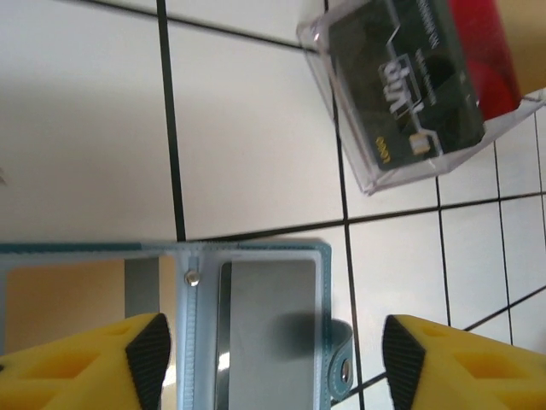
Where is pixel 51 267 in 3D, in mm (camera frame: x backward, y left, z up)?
(-118, 78, -21)

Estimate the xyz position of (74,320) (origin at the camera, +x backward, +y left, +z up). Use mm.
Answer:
(-118, 70, -40)

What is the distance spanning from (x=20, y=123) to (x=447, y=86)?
190 mm

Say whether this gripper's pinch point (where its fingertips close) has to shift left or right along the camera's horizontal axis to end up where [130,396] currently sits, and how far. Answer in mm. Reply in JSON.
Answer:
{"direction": "left", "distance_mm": 32}

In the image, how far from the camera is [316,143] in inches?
7.52

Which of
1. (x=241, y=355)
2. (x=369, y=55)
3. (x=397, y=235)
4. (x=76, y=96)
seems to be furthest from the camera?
(x=397, y=235)

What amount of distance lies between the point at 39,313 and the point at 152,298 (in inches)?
1.47

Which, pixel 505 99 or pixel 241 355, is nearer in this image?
pixel 241 355

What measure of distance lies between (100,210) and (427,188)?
217 mm

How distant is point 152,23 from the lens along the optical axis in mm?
144

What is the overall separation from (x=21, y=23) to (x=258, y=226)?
12.1 centimetres

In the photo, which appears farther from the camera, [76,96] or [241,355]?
[241,355]

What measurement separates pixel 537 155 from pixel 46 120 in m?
0.443

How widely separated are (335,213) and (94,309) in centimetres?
13.1

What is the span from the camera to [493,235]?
301mm

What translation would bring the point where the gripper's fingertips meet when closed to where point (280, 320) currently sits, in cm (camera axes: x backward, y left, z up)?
(-7.6, -0.3, -2.3)

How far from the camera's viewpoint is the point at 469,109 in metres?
0.173

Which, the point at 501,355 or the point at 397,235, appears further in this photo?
the point at 397,235

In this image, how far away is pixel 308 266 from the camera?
0.183 metres

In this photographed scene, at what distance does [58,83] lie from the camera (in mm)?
124

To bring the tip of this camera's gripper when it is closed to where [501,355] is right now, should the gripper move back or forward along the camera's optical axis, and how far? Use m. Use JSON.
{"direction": "back", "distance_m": 0.026}

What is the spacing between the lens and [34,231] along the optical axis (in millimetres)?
118

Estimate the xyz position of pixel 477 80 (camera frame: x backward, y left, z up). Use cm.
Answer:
(-18.9, -11.6, 7.1)

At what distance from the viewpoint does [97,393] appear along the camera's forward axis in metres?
0.061

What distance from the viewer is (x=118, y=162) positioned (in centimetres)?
13.4

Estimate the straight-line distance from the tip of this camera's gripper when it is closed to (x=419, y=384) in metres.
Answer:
0.037

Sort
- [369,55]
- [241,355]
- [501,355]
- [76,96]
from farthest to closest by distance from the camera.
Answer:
[369,55] → [241,355] → [76,96] → [501,355]
